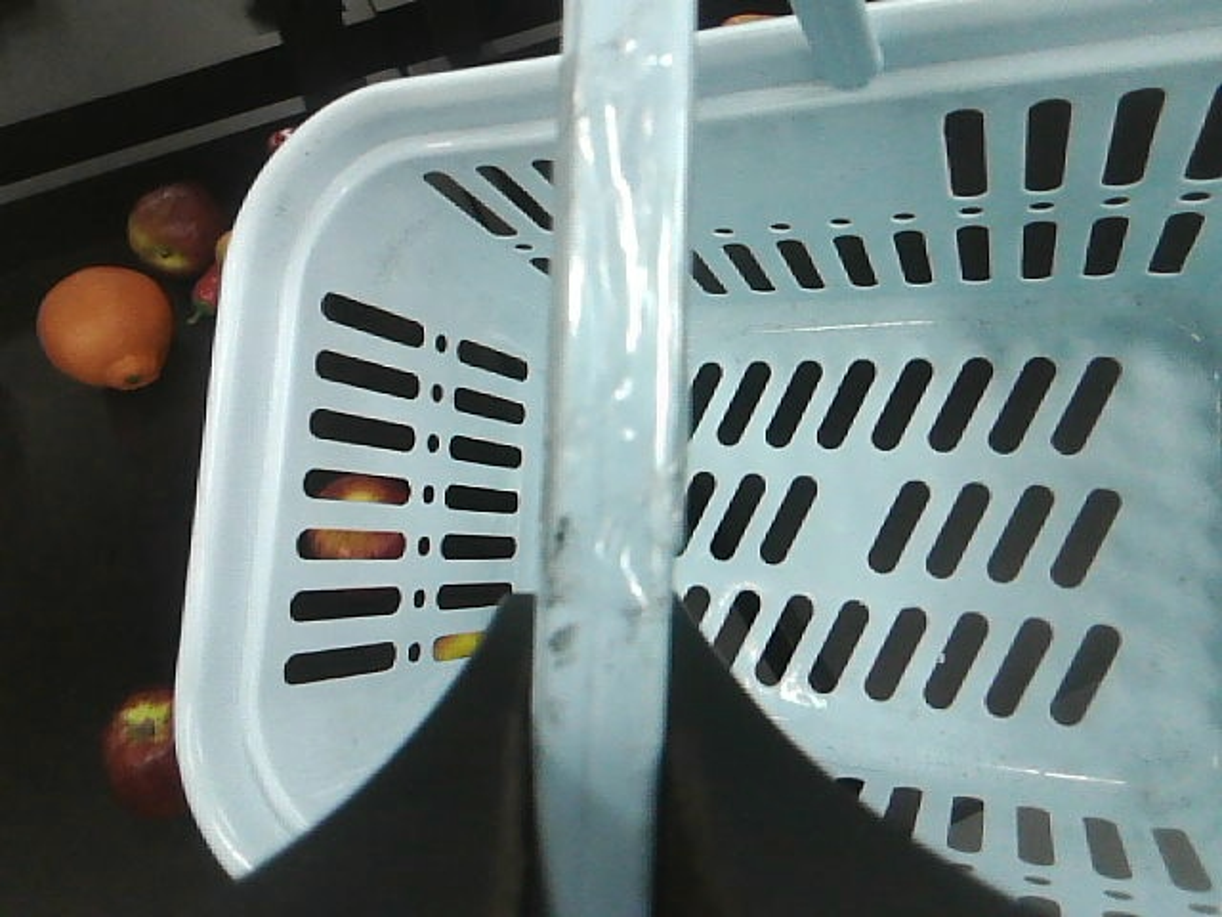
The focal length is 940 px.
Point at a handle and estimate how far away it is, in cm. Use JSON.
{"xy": [837, 33], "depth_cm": 18.3}
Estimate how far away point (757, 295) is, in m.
0.333
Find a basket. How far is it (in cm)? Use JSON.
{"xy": [948, 562], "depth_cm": 30.9}
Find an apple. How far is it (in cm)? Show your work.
Position in the image: (138, 740)
Endpoints: (133, 692), (149, 817)
Size in pixels = sqrt((149 - 133)**2 + (817 - 692)**2) = 126 px
Real size ~ 6.8 cm
Distance from the camera = focal length * real size / size in pixels = 940 * 6.8 / 126 = 50.7 cm
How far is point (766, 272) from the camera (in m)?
0.311
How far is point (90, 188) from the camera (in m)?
0.826
